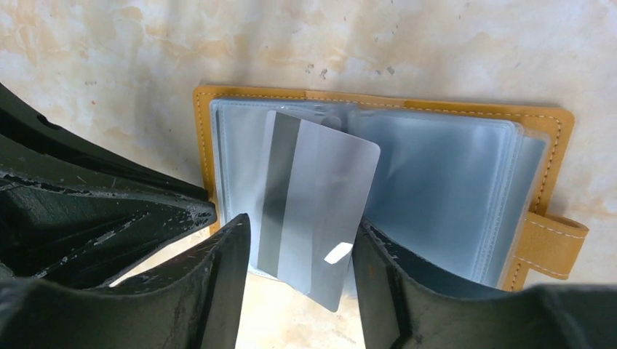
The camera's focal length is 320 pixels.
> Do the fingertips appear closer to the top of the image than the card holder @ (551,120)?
No
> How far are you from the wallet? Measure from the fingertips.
~8 cm
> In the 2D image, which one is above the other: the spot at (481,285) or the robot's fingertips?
The robot's fingertips
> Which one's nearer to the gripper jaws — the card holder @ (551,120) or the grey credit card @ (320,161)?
The grey credit card
